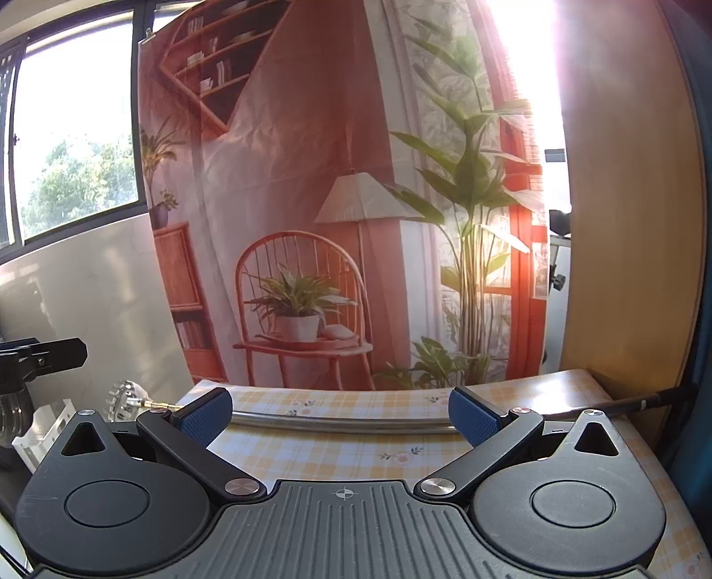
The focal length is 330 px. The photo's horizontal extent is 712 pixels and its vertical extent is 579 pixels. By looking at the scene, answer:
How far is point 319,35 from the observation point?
66.1 cm

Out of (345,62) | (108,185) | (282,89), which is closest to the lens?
(345,62)

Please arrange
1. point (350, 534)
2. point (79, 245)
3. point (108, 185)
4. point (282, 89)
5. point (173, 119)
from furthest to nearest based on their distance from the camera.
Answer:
point (108, 185) → point (79, 245) → point (173, 119) → point (282, 89) → point (350, 534)

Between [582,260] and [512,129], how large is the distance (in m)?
0.353

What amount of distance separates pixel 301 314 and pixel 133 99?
4.342ft

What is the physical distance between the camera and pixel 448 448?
0.472m

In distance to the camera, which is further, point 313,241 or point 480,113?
point 313,241

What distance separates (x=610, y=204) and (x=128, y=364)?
5.683 feet

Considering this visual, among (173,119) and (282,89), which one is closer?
(282,89)

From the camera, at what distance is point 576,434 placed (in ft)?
0.219

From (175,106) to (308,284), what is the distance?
29.49 inches

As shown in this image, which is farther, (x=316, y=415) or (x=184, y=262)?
(x=184, y=262)

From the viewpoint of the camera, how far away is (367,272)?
2.873ft

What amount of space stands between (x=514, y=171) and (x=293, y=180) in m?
0.566

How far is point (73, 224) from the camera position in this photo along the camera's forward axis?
3.635 feet

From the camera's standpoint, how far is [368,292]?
897 mm

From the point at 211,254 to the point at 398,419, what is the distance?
767mm

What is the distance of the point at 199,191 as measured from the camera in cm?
91.9

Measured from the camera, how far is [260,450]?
1.731ft

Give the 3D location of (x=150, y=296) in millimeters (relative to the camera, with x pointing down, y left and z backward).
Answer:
(-64, 814, -1257)

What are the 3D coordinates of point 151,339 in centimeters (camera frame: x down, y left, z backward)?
(12.2, 83.7, -130.2)

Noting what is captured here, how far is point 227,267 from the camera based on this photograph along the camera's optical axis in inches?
38.64

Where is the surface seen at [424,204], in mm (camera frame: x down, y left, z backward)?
(-263, -202, -769)
